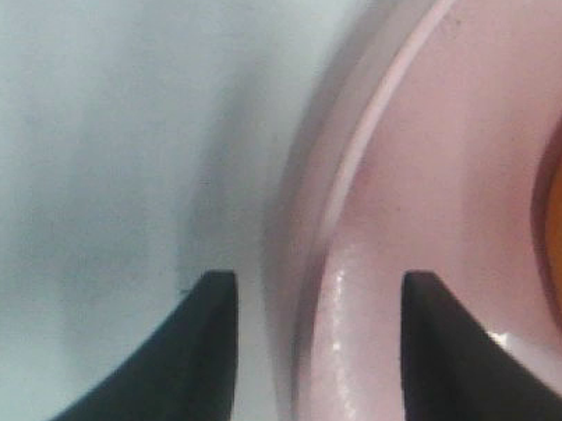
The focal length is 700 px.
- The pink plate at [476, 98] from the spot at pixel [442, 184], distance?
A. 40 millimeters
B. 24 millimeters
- B
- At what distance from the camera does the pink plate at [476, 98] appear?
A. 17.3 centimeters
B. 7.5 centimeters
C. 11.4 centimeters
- A
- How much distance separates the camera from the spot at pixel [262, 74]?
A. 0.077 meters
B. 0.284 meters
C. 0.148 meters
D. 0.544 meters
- C
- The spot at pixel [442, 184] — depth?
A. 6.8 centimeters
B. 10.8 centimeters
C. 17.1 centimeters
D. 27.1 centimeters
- C
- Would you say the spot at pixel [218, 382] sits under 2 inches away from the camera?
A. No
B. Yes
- A
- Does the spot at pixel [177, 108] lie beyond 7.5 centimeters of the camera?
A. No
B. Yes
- B
